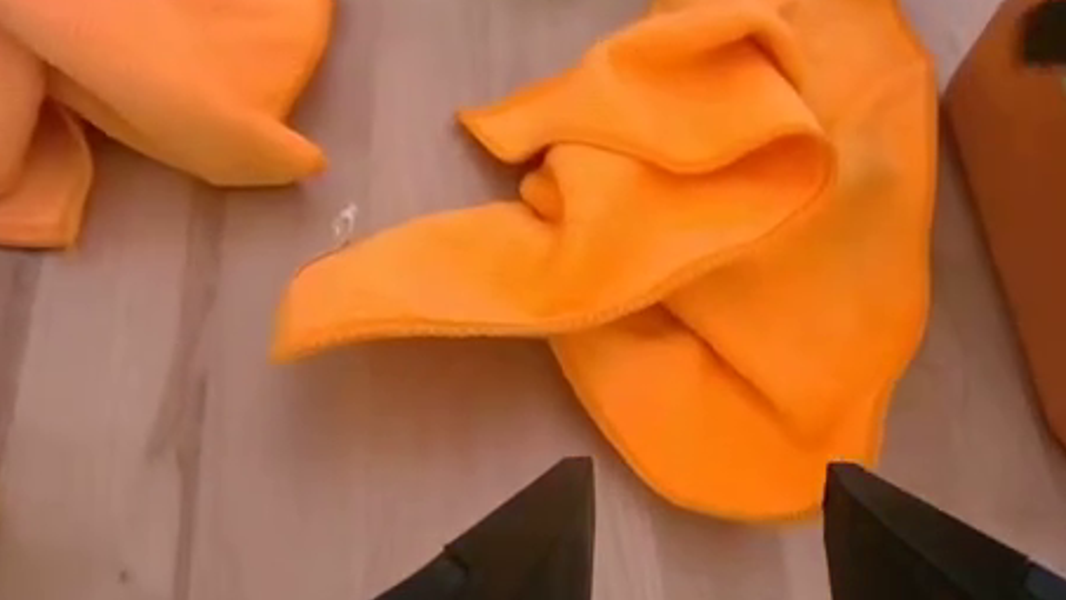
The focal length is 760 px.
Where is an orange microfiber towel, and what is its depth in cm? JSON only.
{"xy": [709, 248], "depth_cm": 24.9}
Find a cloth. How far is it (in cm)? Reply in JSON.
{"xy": [137, 29], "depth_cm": 21.0}
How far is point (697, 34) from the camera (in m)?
0.27
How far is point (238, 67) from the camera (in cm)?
23.8
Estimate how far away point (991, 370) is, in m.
0.34
